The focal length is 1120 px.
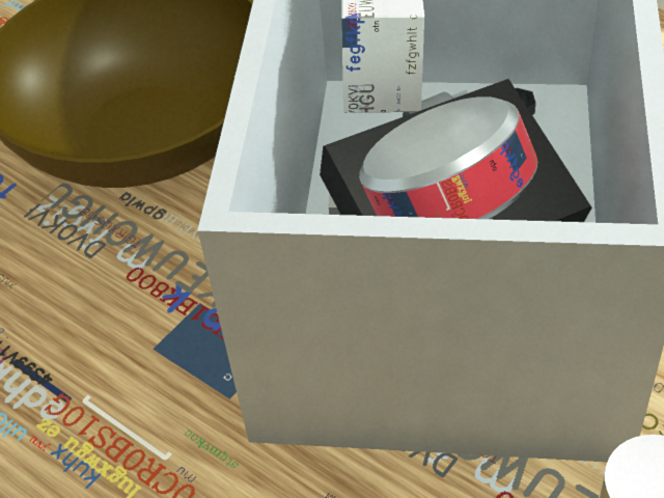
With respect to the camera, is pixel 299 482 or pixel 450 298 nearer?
pixel 450 298

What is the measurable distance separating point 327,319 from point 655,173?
0.156 m

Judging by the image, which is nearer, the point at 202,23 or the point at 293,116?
the point at 293,116

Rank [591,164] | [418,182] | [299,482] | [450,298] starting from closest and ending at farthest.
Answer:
[450,298], [418,182], [299,482], [591,164]

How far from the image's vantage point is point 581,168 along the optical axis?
70.6 cm

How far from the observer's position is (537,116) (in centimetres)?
74.0

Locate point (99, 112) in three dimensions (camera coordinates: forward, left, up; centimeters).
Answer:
(77.2, 16.1, 9.4)

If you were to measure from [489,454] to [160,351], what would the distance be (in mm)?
196

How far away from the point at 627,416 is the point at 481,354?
0.085 m

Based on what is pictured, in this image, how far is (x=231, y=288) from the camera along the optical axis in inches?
19.52

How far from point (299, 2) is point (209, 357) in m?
0.210

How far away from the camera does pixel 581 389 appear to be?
527 mm

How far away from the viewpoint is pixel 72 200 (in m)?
0.724

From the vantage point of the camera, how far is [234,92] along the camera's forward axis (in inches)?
20.61

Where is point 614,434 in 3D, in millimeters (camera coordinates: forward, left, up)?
(553, -140, -92)

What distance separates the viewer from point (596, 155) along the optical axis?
2.253ft

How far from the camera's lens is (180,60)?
791 millimetres
